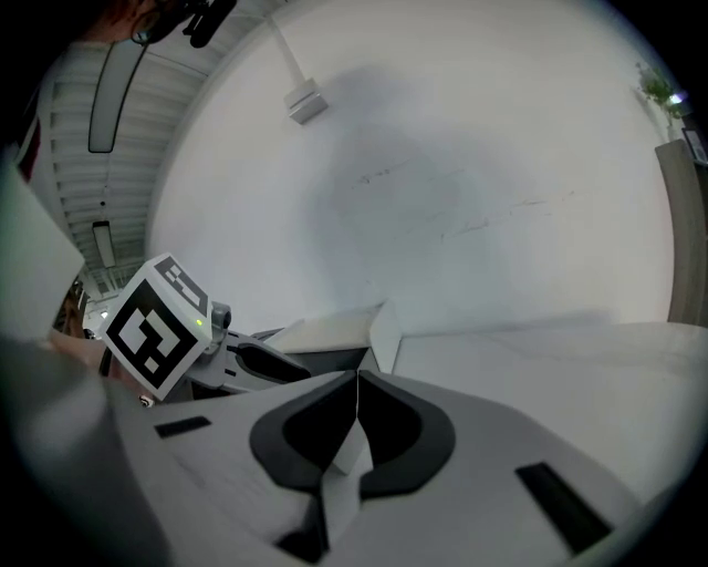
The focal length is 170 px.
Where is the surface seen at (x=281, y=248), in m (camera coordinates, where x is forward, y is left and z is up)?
(0.391, 0.185, 0.090)

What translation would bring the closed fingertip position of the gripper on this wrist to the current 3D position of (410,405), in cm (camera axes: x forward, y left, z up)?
(-4.7, -3.0, 0.2)

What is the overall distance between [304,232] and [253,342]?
26.0 centimetres

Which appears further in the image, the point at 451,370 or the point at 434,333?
the point at 434,333

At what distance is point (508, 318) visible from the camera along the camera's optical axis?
239mm

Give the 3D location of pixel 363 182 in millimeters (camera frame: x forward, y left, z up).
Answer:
(285, -14, 193)

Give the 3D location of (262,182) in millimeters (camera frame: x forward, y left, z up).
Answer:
(371, 248, 273)

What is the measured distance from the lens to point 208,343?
8.1 centimetres

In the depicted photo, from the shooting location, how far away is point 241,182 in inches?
15.77

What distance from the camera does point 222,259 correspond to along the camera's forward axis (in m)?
0.510

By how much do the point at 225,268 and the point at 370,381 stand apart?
655 millimetres

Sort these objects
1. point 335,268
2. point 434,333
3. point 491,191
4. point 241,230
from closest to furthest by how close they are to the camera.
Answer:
point 491,191 < point 434,333 < point 335,268 < point 241,230

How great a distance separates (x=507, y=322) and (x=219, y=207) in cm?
86.5

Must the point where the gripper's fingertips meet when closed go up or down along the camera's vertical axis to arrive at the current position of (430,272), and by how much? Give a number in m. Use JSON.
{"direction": "up", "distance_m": 0.074}

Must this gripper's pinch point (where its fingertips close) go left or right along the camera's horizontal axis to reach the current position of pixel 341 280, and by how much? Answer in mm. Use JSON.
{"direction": "left", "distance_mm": 24}

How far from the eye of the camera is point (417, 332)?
31.0 centimetres

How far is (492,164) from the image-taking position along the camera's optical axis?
0.645 ft

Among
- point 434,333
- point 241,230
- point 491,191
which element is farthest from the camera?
point 241,230

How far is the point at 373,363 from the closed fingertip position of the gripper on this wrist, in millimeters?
95

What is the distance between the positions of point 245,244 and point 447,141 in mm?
557

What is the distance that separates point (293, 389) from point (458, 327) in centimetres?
30.2

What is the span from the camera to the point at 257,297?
470 millimetres

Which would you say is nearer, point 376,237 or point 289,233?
point 376,237

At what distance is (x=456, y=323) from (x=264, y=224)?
0.499 meters

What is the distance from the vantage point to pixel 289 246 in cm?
38.0

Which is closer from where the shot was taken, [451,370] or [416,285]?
[451,370]

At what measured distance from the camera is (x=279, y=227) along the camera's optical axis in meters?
0.380
